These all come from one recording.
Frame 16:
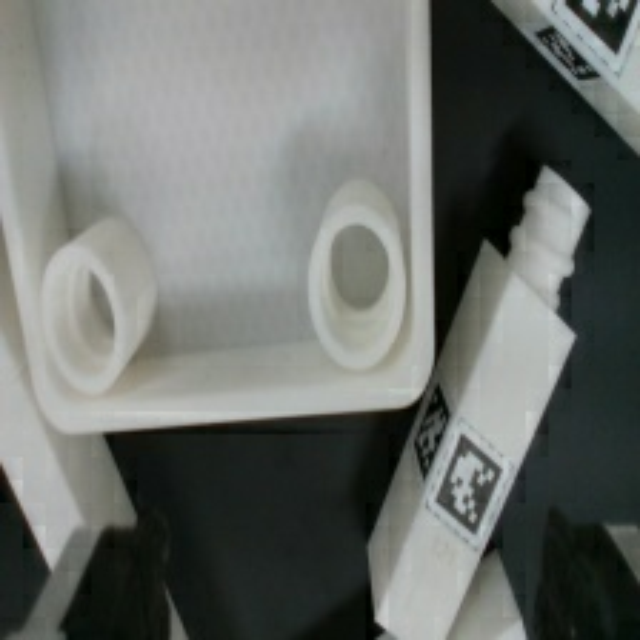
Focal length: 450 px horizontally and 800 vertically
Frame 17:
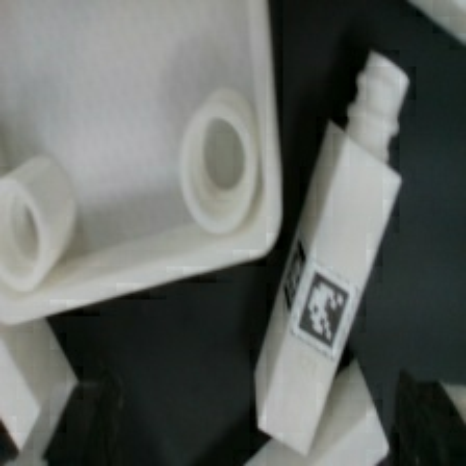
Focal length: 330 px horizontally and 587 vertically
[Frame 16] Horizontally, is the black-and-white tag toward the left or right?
right
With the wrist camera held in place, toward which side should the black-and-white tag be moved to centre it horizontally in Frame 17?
left
